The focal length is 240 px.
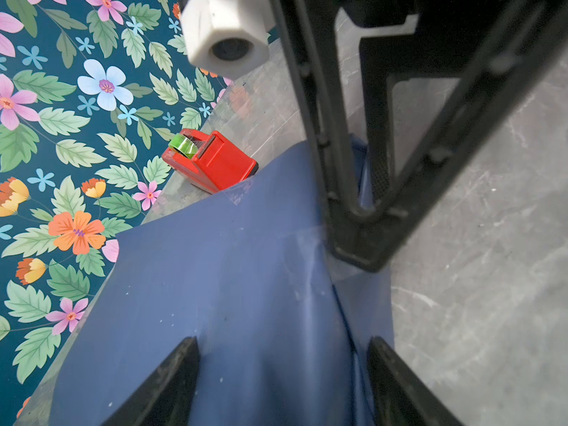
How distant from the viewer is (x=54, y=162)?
41.9cm

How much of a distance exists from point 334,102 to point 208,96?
26.27 inches

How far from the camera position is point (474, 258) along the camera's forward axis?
0.409 ft

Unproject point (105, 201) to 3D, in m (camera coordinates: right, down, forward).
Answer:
(-0.352, -0.022, 0.469)

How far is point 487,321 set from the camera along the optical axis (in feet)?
0.358

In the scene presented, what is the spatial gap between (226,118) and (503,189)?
1.561 ft

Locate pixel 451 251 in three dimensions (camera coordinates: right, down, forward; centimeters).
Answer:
(9.4, 2.0, 13.3)

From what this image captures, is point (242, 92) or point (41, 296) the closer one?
point (41, 296)

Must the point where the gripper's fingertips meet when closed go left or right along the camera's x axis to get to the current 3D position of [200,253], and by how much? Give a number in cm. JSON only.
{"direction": "left", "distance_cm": 4.8}

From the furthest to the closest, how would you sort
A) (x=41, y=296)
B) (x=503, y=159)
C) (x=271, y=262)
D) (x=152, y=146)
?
(x=152, y=146), (x=41, y=296), (x=503, y=159), (x=271, y=262)

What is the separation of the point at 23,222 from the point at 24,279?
0.288 ft

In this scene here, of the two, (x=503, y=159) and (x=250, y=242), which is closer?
(x=250, y=242)

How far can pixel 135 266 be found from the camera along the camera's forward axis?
0.179 m

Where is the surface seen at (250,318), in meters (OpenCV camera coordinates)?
(-0.012, 0.036, 0.086)

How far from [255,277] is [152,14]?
2.289 feet

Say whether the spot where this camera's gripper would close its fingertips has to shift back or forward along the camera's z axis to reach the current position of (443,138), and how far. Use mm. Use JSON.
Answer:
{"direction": "back", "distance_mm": 45}

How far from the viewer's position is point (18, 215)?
386 millimetres

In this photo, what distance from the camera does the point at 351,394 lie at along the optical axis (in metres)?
0.073

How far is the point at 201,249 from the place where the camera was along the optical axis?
0.138 m

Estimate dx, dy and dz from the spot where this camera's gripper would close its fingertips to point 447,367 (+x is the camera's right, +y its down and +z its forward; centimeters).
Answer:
(7.6, 1.5, 1.5)

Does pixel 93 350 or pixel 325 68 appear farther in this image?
pixel 93 350

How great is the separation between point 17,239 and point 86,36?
37.1 cm

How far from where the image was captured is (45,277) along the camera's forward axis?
1.328ft

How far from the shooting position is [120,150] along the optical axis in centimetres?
49.2

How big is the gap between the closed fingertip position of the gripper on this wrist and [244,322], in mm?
21

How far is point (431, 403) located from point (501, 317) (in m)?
0.077

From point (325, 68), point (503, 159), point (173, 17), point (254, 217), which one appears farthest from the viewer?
point (173, 17)
